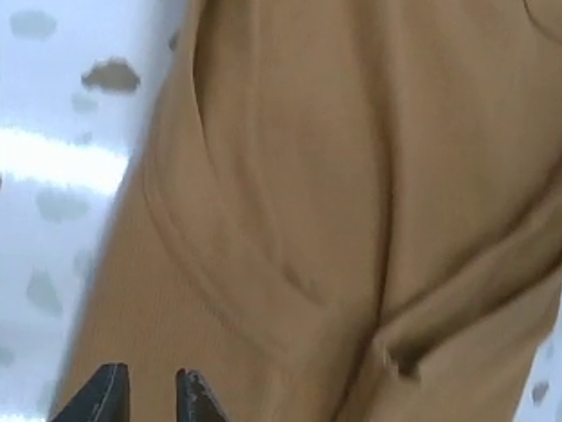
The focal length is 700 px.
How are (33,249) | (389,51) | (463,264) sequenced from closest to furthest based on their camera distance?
1. (33,249)
2. (389,51)
3. (463,264)

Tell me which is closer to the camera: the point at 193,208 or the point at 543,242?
the point at 193,208

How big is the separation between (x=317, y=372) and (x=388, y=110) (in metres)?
0.101

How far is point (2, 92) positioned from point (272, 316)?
0.391 feet

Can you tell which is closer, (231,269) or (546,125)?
(231,269)

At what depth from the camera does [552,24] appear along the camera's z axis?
1.023ft

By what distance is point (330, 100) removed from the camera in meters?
0.263

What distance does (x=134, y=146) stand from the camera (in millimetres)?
231

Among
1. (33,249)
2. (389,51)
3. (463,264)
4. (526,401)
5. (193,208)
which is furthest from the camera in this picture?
(526,401)

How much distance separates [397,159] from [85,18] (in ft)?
0.410

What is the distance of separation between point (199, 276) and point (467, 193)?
0.120m

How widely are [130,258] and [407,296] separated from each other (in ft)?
0.376

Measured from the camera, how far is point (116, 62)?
0.227 meters

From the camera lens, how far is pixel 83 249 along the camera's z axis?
0.224 meters

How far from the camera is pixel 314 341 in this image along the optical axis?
0.859ft

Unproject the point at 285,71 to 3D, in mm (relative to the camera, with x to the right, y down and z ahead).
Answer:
(1, -49, 253)

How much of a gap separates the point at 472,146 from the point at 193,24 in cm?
12.7

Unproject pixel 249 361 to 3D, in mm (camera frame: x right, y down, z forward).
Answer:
(-12, 54, 250)

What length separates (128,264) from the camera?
0.229 metres

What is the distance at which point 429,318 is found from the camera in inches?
11.30

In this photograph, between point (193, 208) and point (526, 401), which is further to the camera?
point (526, 401)

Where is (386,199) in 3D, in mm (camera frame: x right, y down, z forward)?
(39, -4, 277)

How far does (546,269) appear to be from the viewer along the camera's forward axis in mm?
307
